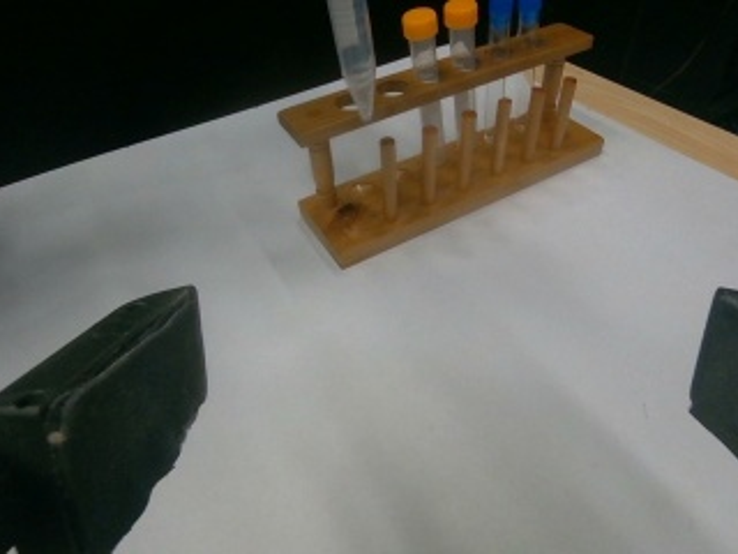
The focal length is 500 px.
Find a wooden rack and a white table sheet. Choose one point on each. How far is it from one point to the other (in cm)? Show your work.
Wooden rack: at (365, 213), depth ≈ 34.5 cm
White table sheet: at (446, 409), depth ≈ 25.7 cm
Difference in the image plane ≈ 12.1 cm
Depth difference = 34.5 − 25.7 = 8.8 cm
Straight-line distance = √(difference in the image plane² + depth difference²) = √(12.1² + 8.8²) = 15.0 cm
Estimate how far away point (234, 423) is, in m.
0.256
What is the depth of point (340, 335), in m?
0.293
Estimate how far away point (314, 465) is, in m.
0.239
